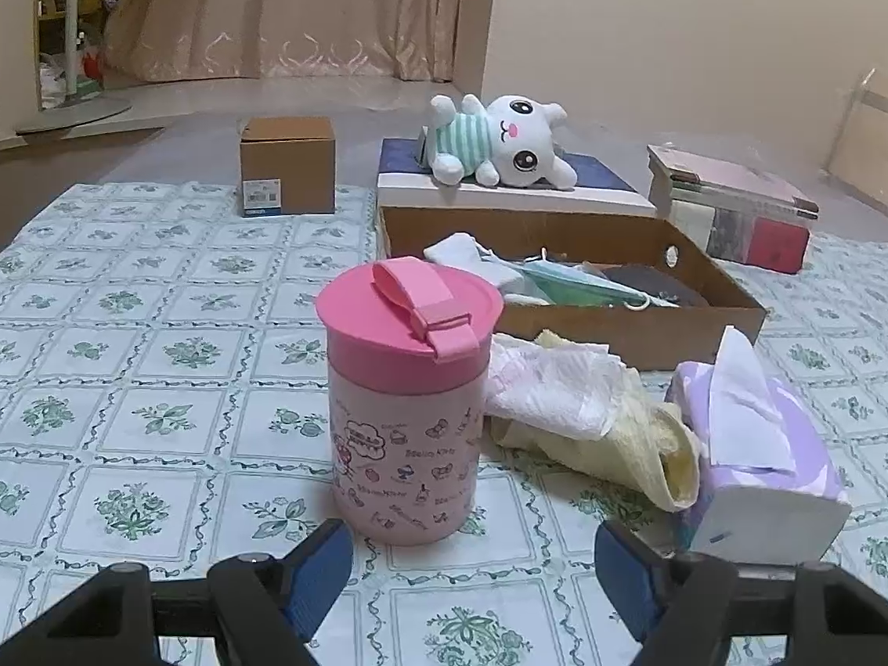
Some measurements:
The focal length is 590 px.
<question>Which way should the camera pan to bring the pale yellow fluffy towel near (649, 452) to the centre of the view, right or left?</question>
<answer>right</answer>
<question>Sorting the image centre and the pale yellow fluffy towel near (649, 452) by x descending, which comes first, the object or the centre?</question>
<answer>the object</answer>
